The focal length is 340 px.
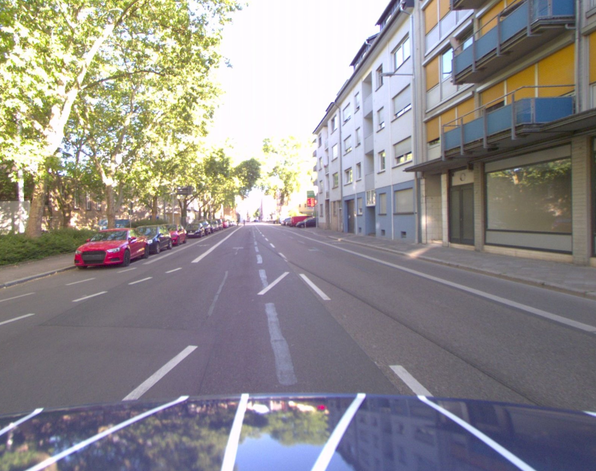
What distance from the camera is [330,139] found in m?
37.7

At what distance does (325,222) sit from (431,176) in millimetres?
23758

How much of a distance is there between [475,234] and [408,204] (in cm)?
581

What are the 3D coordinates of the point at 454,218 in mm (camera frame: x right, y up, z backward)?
(6493, 789, -15988)

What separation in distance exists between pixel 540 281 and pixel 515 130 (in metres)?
4.05

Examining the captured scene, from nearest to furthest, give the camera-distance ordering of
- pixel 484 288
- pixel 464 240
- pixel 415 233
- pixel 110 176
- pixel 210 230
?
pixel 484 288 < pixel 464 240 < pixel 415 233 < pixel 110 176 < pixel 210 230

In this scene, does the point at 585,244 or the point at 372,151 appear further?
the point at 372,151

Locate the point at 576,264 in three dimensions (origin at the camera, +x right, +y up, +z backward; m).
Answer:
(7.24, -0.73, -10.49)

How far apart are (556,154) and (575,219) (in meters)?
1.95

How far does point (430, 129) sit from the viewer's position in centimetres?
1754

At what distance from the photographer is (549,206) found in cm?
1438

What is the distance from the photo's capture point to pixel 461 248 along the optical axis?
614 inches

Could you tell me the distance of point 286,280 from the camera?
30.9 ft

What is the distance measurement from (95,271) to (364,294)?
31.2 ft

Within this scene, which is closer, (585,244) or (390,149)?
(585,244)

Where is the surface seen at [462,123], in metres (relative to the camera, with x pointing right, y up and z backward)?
(6.53, 4.62, -15.17)

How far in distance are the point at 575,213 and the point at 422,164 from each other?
8.37 meters

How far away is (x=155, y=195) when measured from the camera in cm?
3253

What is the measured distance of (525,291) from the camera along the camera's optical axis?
8787 millimetres

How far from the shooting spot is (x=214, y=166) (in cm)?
3584

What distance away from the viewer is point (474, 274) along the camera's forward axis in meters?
10.8

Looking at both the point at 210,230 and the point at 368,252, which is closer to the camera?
the point at 368,252

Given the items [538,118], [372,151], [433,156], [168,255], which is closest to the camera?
[538,118]
